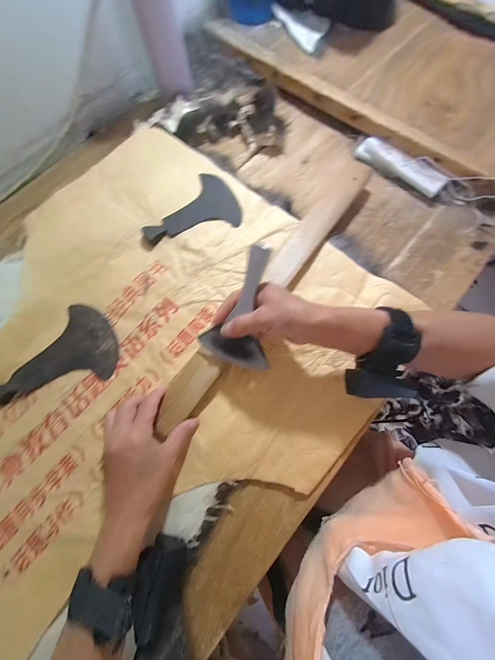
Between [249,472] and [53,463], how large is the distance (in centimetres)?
23.6

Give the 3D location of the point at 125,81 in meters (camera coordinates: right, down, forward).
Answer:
(-0.235, -0.480, 0.468)

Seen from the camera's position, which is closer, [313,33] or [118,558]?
[118,558]

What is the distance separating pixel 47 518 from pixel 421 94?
2.730 ft

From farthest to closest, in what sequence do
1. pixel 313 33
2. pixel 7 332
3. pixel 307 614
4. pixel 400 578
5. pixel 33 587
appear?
pixel 313 33, pixel 7 332, pixel 33 587, pixel 307 614, pixel 400 578

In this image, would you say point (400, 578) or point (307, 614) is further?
point (307, 614)

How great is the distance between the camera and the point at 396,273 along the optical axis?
37.3cm

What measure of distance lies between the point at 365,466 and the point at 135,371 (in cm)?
36.4

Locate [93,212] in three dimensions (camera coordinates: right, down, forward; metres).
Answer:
(-0.249, -0.191, 0.392)

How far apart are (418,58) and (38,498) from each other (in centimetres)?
89.9

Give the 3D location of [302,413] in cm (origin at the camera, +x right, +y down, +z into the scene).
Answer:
(7.0, 10.7, 30.8)

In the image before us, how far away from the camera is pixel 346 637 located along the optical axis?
0.183 meters

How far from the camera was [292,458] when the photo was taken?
293mm

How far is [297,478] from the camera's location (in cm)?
28.7

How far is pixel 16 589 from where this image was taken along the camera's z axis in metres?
0.258

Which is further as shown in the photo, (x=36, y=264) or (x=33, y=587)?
(x=36, y=264)

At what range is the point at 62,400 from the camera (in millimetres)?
319

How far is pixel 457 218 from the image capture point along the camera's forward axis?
389 millimetres

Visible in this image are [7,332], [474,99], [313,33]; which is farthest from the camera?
[313,33]

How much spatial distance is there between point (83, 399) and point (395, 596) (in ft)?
1.170

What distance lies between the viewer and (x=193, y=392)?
1.003 ft

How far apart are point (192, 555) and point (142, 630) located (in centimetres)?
6.4

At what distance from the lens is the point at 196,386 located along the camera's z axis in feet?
1.010
